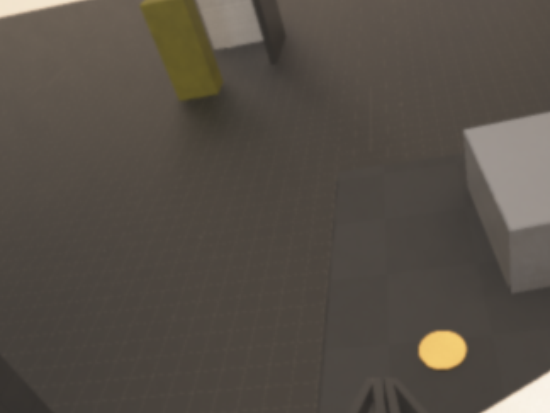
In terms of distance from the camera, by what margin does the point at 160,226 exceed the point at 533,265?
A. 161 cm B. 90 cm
A
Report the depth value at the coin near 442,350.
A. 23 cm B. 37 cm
A
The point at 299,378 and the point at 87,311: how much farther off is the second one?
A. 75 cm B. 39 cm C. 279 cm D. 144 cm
B
